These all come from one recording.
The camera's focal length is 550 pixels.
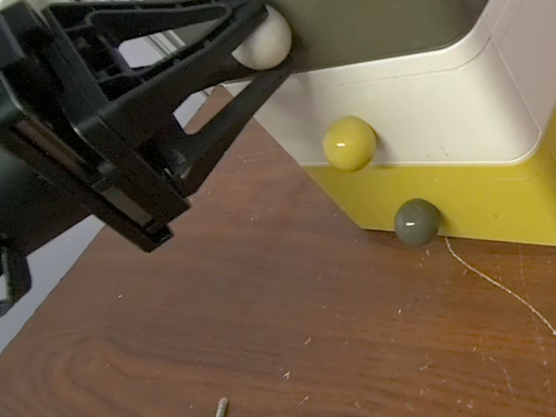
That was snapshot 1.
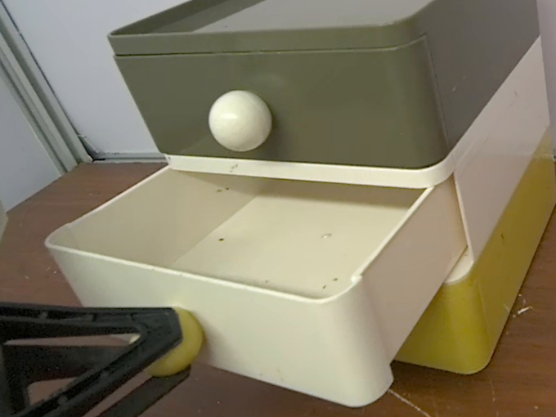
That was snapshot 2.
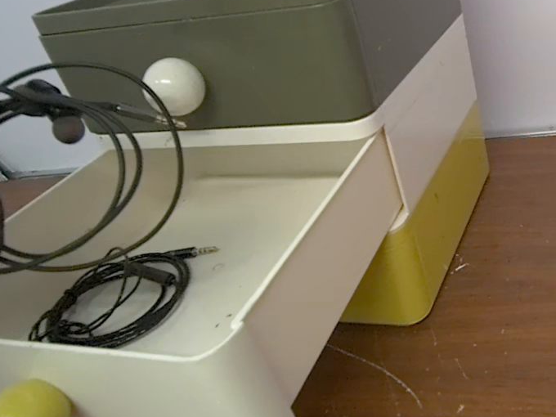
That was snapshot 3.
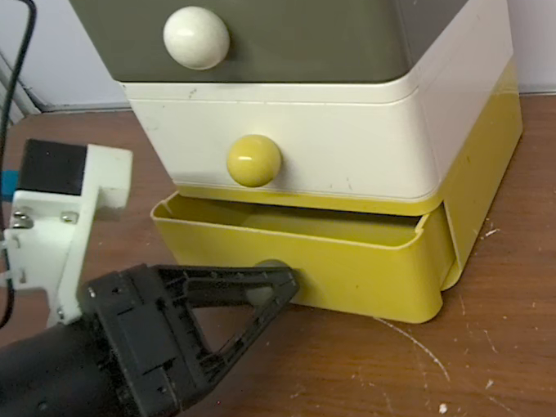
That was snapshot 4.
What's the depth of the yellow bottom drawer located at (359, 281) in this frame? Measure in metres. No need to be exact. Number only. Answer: 0.35
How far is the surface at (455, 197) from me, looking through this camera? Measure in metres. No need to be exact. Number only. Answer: 0.35
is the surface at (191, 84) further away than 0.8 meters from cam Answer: nope
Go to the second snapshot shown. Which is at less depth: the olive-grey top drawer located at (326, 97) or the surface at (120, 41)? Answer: olive-grey top drawer located at (326, 97)
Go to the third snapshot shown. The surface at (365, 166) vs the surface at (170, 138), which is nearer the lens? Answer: surface at (365, 166)
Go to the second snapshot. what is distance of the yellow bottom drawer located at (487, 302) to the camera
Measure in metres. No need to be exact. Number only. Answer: 0.33
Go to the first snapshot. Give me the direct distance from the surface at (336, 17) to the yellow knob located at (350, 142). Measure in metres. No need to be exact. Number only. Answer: 0.08
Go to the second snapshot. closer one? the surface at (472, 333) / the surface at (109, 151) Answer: surface at (472, 333)
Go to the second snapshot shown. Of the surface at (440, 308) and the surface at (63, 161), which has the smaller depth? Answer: surface at (440, 308)
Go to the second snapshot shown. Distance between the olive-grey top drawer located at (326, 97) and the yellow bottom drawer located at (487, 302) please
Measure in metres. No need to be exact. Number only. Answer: 0.16
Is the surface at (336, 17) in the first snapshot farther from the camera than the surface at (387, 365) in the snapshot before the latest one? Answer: nope
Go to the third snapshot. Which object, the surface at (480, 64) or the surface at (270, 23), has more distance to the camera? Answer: surface at (480, 64)
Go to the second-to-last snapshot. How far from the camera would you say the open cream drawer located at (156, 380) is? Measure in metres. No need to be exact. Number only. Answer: 0.25
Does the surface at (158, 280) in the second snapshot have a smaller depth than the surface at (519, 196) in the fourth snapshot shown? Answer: yep
